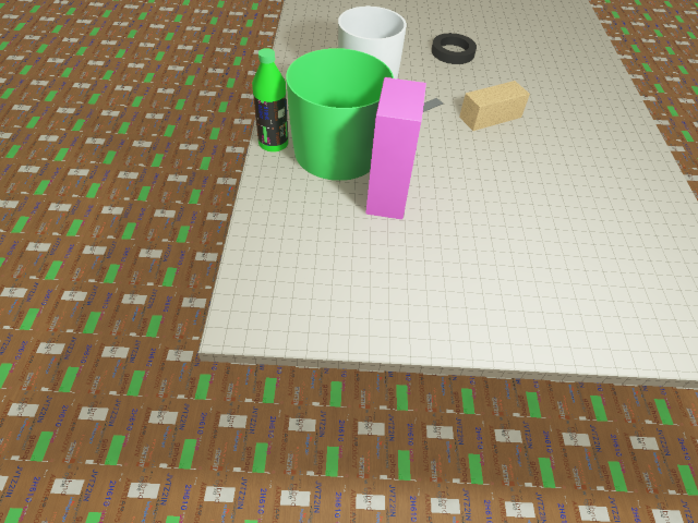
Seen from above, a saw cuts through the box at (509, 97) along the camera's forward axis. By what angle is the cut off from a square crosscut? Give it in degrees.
26
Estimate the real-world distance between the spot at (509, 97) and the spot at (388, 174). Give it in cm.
42.9
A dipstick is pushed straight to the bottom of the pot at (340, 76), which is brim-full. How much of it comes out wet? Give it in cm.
16.8
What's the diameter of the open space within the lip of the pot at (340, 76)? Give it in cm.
19.5
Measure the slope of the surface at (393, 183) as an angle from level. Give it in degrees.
90
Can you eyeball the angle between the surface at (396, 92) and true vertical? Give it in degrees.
90
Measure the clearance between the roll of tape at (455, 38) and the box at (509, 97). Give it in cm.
19.0
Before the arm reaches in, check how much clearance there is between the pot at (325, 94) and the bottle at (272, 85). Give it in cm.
0.7
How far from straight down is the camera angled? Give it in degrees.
39
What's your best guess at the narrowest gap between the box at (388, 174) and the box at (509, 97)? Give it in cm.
23.5
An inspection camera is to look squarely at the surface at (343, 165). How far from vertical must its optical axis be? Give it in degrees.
85
